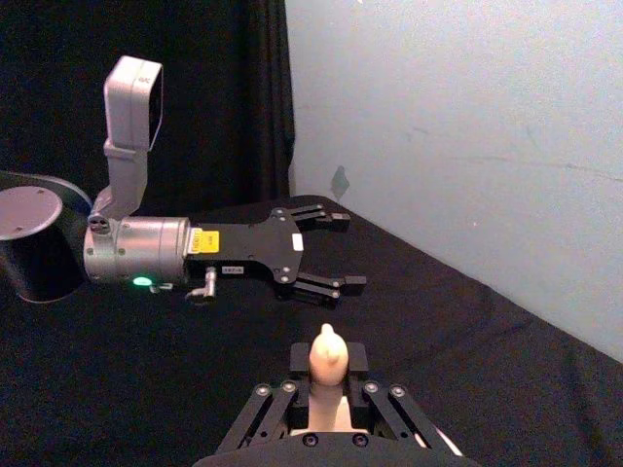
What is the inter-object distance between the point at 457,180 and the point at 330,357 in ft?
1.47

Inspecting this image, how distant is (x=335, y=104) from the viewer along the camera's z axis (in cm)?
74.7

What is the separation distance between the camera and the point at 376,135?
2.155 ft

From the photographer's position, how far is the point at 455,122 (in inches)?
20.01

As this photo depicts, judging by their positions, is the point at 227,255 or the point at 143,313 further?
the point at 143,313

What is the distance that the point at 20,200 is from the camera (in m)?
0.28

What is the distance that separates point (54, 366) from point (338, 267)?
36.0 centimetres

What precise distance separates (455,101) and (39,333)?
56.6 cm

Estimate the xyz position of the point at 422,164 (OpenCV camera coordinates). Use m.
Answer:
(0.171, -0.104, 0.577)

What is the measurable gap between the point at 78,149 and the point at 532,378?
2.839 feet

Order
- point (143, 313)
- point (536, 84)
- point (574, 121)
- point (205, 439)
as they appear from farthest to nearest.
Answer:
point (143, 313)
point (536, 84)
point (574, 121)
point (205, 439)

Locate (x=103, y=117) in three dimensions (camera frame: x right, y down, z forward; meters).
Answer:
(-0.424, -0.240, 0.783)

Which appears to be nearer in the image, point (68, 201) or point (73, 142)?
point (68, 201)

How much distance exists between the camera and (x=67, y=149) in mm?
774

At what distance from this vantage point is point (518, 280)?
47.4 cm

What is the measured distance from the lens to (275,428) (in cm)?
11.3

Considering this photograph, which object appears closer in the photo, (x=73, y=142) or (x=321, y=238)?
(x=321, y=238)

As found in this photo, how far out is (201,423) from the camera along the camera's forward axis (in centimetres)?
31.4

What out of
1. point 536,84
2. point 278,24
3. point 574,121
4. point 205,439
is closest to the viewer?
point 205,439

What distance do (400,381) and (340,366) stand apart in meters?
0.24

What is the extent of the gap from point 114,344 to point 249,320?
0.14 meters

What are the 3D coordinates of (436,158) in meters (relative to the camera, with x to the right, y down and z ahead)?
(0.183, -0.109, 0.551)

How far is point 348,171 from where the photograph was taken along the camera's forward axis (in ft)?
2.49
